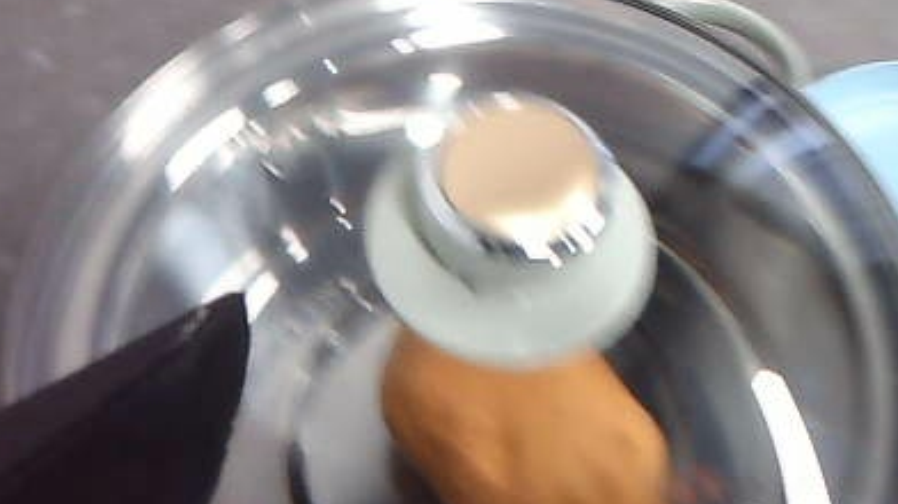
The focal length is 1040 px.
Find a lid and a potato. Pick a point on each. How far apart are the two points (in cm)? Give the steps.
Lid: at (269, 156), depth ≈ 32.5 cm
Potato: at (523, 450), depth ≈ 29.5 cm
Gap across the image ≈ 11.6 cm
Depth gap = 32.5 − 29.5 = 3.0 cm
Straight-line distance = √(gap across the image² + depth gap²) = √(11.6² + 3.0²) = 12.0 cm
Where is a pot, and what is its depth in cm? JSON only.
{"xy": [475, 342], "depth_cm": 24.5}
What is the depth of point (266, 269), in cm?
33.6
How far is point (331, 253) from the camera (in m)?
0.357
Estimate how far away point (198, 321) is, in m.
0.119
